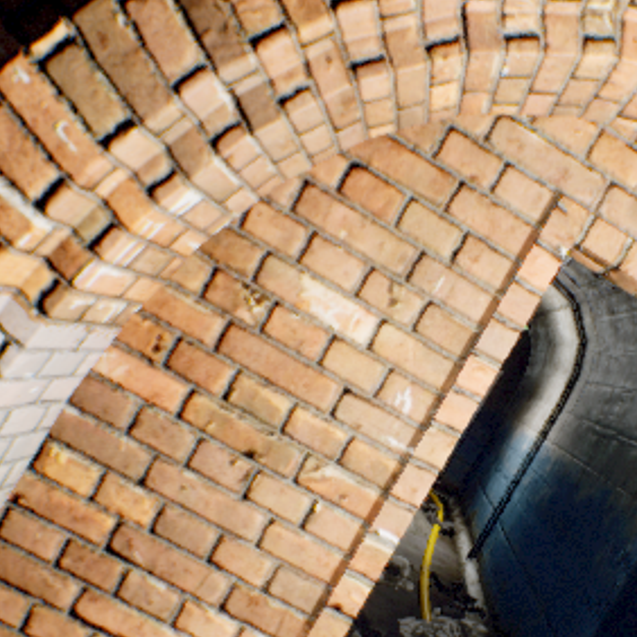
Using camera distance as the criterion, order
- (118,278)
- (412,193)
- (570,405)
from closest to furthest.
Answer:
(118,278)
(412,193)
(570,405)

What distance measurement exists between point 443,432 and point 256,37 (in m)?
0.95

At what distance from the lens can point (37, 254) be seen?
1.52 meters

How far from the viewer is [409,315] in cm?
186

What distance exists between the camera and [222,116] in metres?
1.52

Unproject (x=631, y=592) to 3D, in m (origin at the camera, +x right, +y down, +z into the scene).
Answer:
(1.61, 1.41, 3.35)

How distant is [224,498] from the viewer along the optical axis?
189cm

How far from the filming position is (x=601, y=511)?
440cm

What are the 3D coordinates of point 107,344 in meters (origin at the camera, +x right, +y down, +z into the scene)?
(-0.48, 0.08, 1.88)

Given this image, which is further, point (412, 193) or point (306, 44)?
point (412, 193)

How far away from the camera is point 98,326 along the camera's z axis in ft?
5.77

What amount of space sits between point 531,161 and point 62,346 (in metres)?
1.17

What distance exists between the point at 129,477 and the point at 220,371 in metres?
0.36

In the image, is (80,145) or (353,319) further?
(353,319)

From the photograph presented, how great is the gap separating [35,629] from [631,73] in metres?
1.94

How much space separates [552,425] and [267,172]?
6.02m

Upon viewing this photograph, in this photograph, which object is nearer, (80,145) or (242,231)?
(80,145)

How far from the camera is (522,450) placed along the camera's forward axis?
306 inches

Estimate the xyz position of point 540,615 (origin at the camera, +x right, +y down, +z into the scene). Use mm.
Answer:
(1461, 1967, 4389)

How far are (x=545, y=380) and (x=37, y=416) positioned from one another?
7.72 m

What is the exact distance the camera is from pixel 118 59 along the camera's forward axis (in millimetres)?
1448

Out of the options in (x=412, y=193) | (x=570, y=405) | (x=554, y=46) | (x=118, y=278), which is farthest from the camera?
(x=570, y=405)

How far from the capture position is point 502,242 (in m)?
1.83
